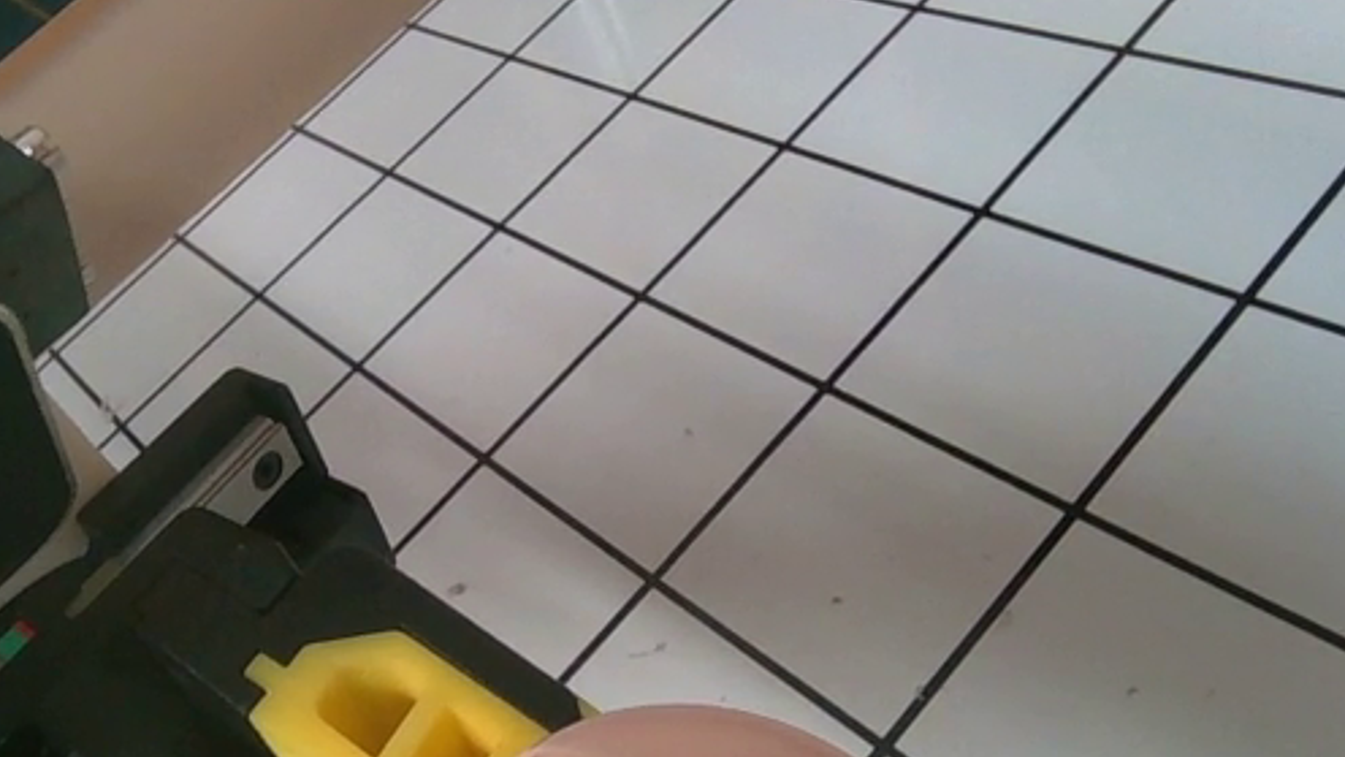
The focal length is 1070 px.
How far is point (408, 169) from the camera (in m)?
0.590
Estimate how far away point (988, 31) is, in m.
0.479
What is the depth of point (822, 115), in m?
0.490
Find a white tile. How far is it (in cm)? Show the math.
Location: (869, 546)
Edge pixels: (775, 659), (937, 451)
Span in pixels = √((937 − 775)² + (659 − 451)²) = 264 px
Real span ≈ 9.4 cm
Distance from the camera = focal length × real span ÷ span in pixels = 1070 × 9.4 ÷ 264 = 38.1 cm
